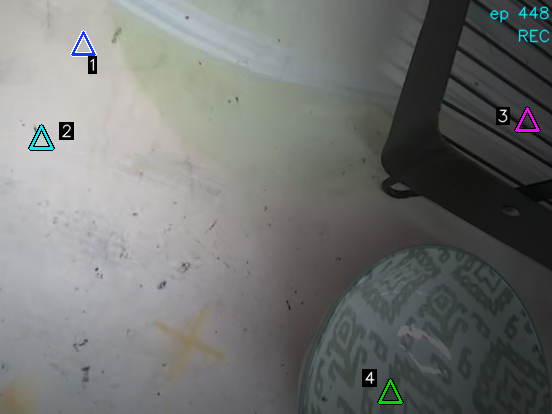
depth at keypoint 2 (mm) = 221
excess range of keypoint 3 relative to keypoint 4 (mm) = 55
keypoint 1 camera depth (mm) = 231
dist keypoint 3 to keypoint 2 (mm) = 268
